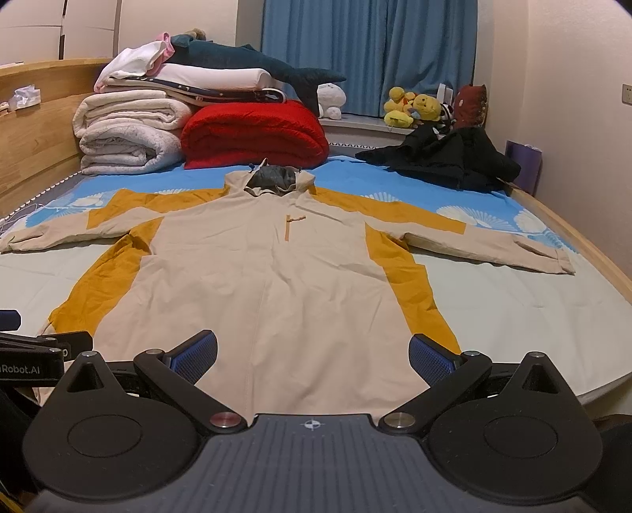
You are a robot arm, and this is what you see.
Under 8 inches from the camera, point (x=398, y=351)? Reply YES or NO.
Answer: NO
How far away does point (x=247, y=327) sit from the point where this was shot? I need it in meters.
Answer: Around 0.349 meters.
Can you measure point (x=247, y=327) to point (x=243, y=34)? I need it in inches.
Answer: It comes to 70.6 inches.
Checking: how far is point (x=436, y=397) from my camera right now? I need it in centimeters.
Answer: The camera is 6.5 centimeters from point (x=436, y=397).
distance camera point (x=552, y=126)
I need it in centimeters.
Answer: 105.6 centimeters.
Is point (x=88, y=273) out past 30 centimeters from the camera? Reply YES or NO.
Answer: YES
